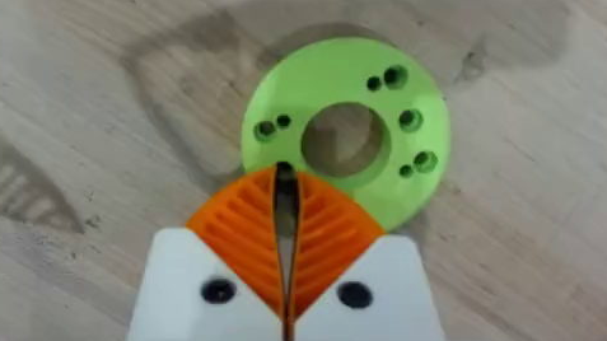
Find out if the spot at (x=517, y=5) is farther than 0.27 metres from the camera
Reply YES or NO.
NO

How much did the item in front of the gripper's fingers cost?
The photo can't show what it cost, so I can't tell.

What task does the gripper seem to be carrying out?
It seems to be reaching for or handling a flat ring-shaped part on a wooden surface.

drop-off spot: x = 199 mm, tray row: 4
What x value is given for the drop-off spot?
199 mm

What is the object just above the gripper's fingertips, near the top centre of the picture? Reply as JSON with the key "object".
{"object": "lime-green ring with a large central hole and several small holes"}

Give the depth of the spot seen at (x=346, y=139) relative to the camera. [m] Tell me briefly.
Somewhere near 0.211 metres.

